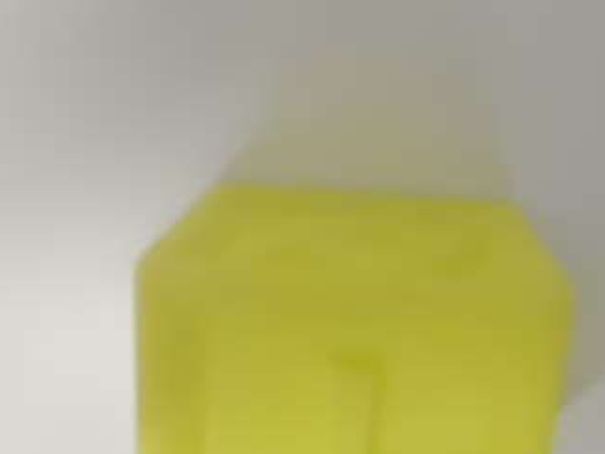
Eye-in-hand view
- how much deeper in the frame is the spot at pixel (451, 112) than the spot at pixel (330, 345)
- About 4.3 cm
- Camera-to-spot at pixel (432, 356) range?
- About 11.8 cm
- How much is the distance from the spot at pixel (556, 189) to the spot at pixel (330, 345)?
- About 6.4 cm
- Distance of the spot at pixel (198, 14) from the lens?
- About 16.1 cm
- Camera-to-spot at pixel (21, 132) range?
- About 16.7 cm
